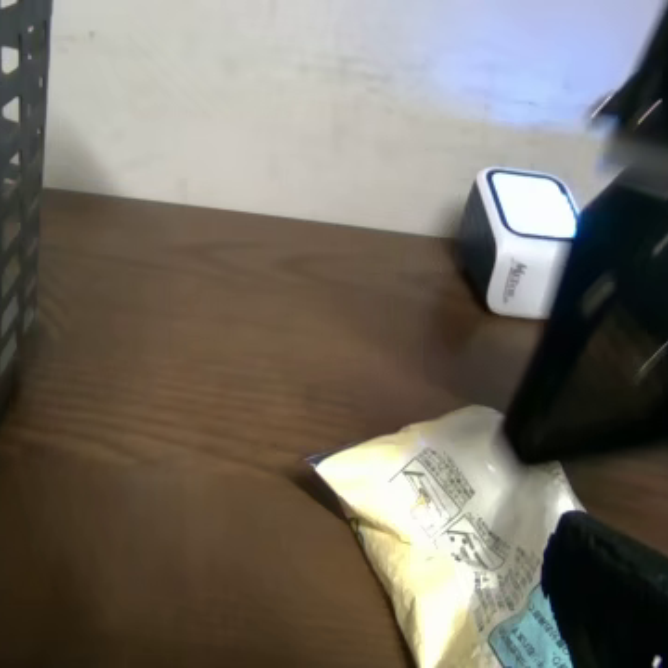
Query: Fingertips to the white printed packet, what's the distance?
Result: 19.2 cm
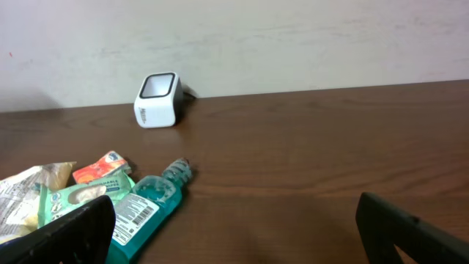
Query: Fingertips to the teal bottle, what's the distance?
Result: 21.3 cm
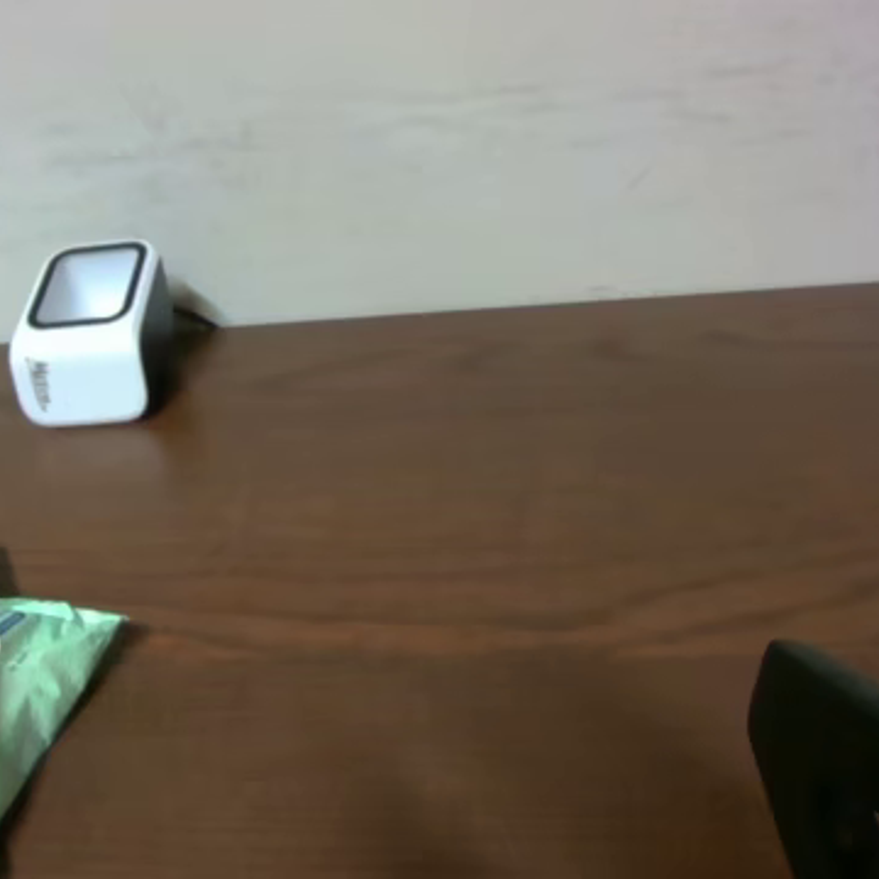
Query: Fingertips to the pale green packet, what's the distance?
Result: 24.7 cm
